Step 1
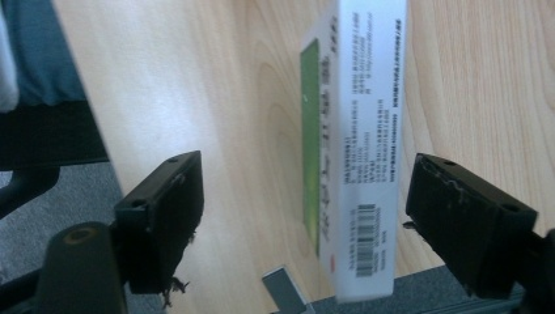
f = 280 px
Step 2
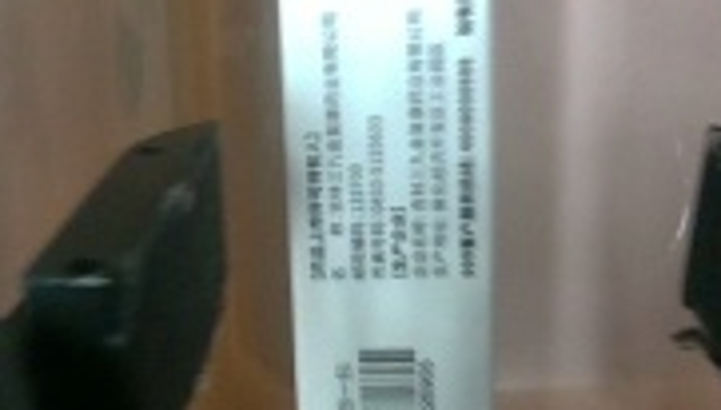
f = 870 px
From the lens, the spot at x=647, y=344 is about 22 cm away.
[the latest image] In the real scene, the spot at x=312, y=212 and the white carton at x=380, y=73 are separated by 2 cm, point to point.
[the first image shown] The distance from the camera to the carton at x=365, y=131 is 12 cm.
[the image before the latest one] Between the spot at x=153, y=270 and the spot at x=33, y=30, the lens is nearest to the spot at x=153, y=270.
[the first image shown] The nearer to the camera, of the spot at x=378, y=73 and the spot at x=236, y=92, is the spot at x=378, y=73.
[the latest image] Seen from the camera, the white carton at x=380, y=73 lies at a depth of 11 cm.
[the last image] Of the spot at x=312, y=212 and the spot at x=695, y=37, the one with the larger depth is the spot at x=695, y=37.
